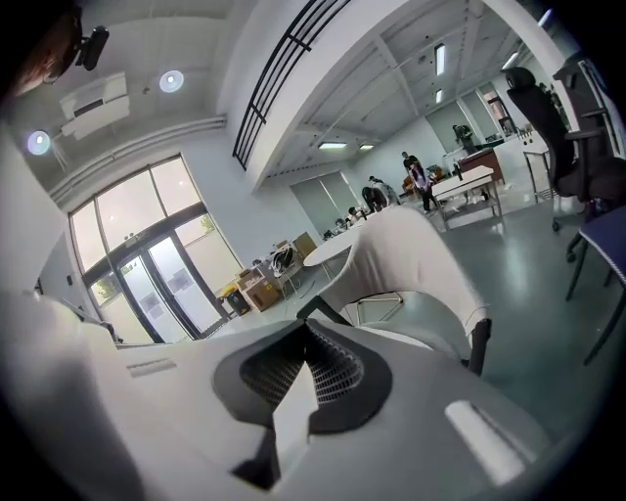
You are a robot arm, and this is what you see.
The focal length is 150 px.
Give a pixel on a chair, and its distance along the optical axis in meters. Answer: (412, 255), 0.36 m
